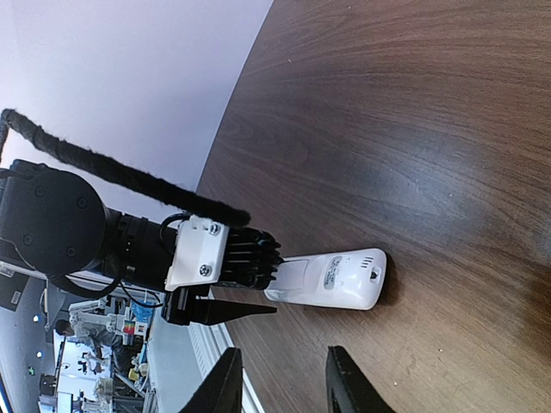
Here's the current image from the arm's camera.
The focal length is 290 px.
**how far sideways is the small silver label at pixel column 331, row 273 from the tool tip
Measure in millimeters.**
Looks like 38 millimetres to the right.

**Let me know the depth of the small silver label at pixel column 331, row 273. Measure in millimeters.**
Depth: 219 millimetres.

